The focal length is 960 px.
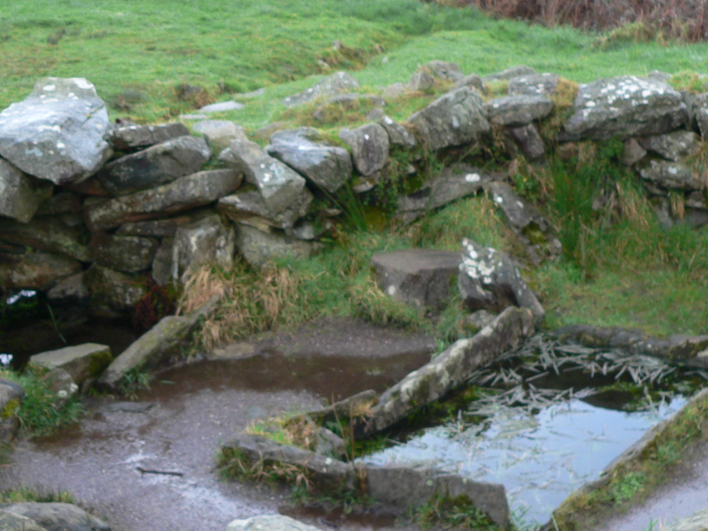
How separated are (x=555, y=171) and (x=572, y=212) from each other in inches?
19.5

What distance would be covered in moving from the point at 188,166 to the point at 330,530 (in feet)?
15.1

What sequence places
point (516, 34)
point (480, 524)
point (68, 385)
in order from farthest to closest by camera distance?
point (516, 34) > point (68, 385) > point (480, 524)

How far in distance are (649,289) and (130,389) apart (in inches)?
211

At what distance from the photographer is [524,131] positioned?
10673mm

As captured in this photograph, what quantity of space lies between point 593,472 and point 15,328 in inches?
238

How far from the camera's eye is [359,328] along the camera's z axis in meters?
9.71

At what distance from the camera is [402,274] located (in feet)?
31.9

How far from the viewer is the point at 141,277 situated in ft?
33.6

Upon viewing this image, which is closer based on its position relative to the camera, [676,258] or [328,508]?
[328,508]

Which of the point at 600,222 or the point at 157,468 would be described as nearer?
the point at 157,468

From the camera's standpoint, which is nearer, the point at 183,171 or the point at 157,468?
the point at 157,468

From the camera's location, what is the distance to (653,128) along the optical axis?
10.5 metres

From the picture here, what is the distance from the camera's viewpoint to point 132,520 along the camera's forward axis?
6581mm

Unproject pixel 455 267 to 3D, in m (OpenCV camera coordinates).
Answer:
(1.04, 0.02, 9.78)

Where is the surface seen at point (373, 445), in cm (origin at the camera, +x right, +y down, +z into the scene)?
(16, 148, 784)

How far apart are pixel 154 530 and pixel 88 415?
214cm

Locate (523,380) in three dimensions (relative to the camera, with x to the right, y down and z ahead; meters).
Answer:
(1.51, 1.03, 8.55)

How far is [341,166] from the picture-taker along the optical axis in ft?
33.4

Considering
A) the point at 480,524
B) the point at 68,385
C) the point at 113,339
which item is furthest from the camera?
the point at 113,339

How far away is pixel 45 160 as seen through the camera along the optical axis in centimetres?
909

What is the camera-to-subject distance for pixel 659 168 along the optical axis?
34.4ft

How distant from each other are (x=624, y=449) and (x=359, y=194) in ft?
14.2
